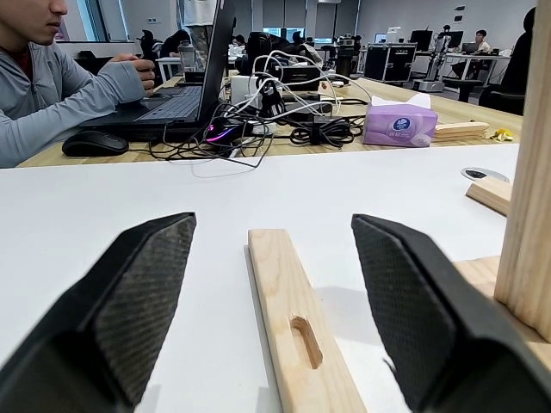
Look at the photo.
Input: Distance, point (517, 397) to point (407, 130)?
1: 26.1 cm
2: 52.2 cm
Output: 2
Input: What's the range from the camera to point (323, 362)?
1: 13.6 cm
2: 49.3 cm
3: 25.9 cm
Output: 1
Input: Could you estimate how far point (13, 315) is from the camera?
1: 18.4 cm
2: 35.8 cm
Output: 1
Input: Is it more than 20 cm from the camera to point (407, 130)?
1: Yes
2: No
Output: 1
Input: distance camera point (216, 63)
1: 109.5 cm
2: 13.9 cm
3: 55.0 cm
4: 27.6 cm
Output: 3
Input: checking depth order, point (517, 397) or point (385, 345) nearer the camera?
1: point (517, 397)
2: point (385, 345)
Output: 1
